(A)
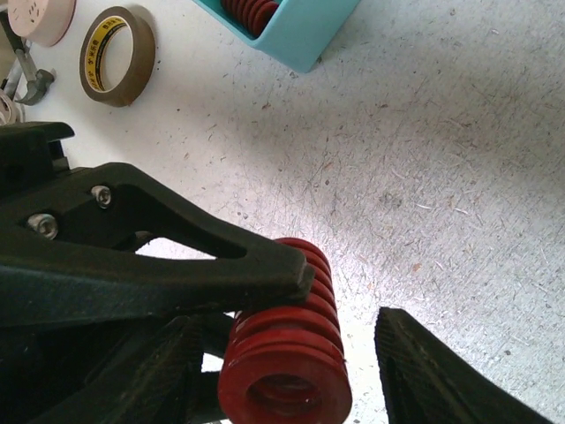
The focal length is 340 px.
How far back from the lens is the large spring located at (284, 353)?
69 millimeters, roughly.
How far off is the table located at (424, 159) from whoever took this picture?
Roughly 223 millimeters from the viewpoint.
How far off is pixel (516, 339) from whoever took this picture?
Looks like 196 millimeters.
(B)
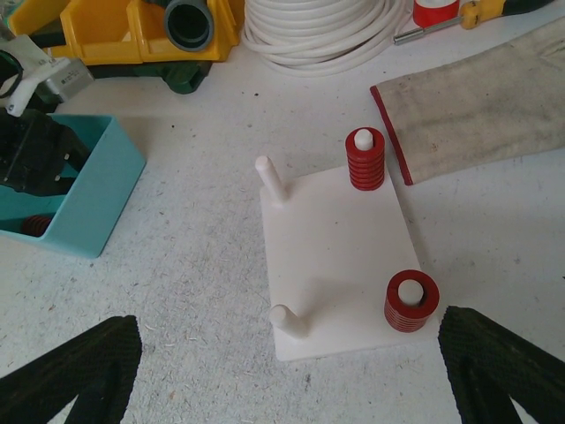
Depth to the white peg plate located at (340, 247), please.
Approximately 286 millimeters.
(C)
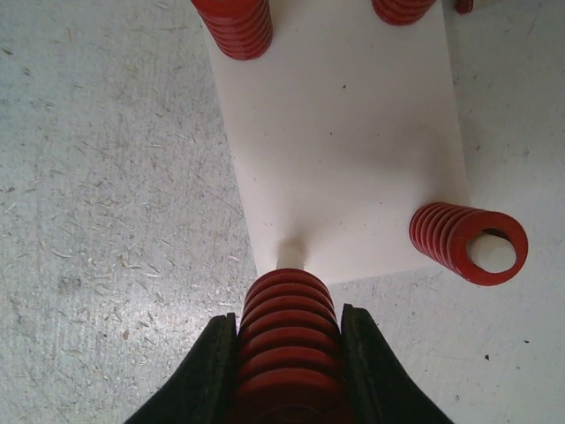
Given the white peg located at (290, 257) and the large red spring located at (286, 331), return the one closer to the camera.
The large red spring, I think.
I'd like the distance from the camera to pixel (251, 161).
The depth is 184 millimeters.
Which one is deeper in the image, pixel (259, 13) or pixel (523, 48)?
Pixel (523, 48) is deeper.
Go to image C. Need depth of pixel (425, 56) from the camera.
Roughly 174 millimeters.
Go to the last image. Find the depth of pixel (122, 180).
About 201 millimeters from the camera.
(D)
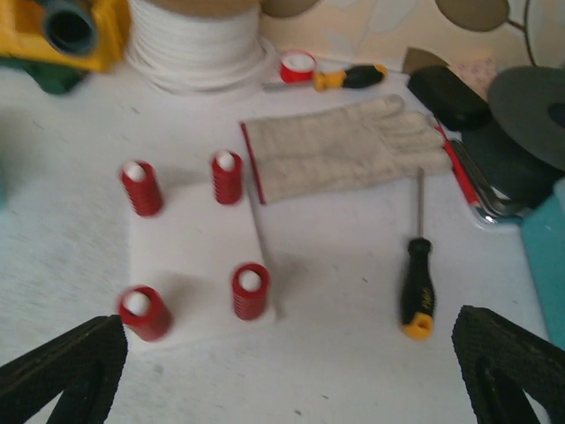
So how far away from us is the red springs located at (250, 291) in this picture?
Roughly 251 millimeters.
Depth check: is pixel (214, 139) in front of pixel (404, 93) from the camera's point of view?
Yes
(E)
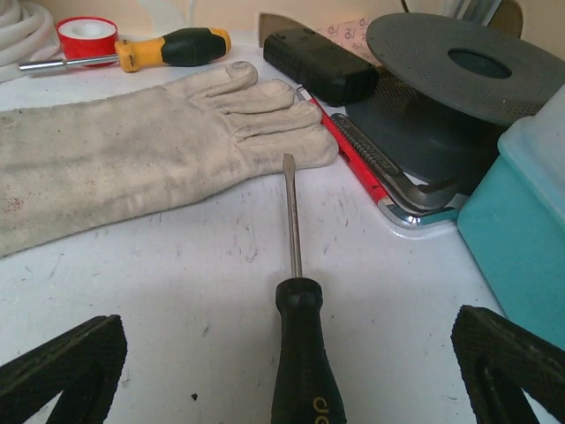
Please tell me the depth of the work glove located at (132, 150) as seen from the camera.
The depth is 220 millimeters.
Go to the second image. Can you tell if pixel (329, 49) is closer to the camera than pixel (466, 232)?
No
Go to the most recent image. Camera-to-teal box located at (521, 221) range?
Maybe 188 millimeters.
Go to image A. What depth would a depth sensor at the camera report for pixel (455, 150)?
About 215 millimeters from the camera.
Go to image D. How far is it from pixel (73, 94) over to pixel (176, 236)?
I get 271 millimeters.
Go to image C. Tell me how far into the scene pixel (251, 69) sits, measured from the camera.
Depth: 179 millimeters.
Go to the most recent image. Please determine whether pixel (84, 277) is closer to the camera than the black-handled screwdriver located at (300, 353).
No
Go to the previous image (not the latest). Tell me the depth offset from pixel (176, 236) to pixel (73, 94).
Pixel (73, 94) is 114 millimeters farther back.
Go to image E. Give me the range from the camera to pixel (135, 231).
It's about 202 millimeters away.
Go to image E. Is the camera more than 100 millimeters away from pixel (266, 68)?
Yes
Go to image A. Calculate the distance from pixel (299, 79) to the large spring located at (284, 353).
approx 239 millimeters
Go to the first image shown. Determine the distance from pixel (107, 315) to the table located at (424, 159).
The distance is about 208 millimeters.
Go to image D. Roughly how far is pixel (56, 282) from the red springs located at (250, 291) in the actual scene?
About 191 millimeters, straight-line.
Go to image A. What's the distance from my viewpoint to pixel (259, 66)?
Looks like 286 millimeters.
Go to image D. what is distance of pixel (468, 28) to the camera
497 millimeters from the camera.
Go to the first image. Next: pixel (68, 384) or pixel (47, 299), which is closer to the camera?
Pixel (47, 299) sits closer.
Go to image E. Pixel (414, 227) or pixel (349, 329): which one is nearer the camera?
Pixel (349, 329) is nearer the lens.
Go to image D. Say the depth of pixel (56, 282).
Close to 309 millimeters.
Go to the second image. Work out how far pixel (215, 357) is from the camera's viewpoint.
The camera is 282 millimeters from pixel (215, 357).
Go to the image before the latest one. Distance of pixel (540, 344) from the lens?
Pixel (540, 344) sits about 67 millimeters away.
